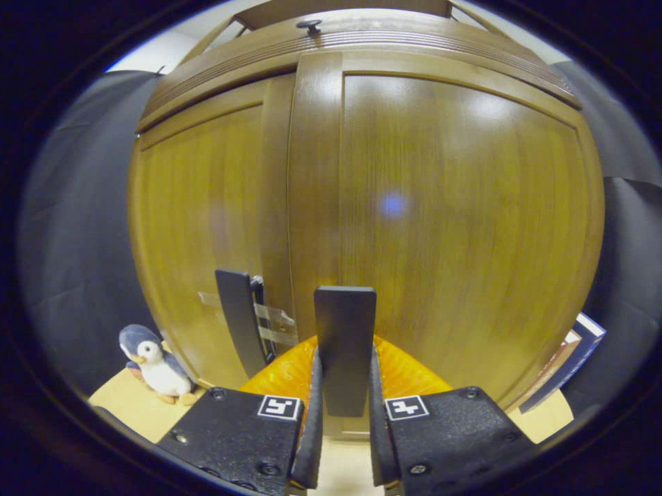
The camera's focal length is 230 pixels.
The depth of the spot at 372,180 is 0.14 m.
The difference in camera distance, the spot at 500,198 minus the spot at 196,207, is -0.06 m.
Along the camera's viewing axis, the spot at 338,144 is 0.14 m out.
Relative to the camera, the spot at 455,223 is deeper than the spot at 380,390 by 0.06 m.
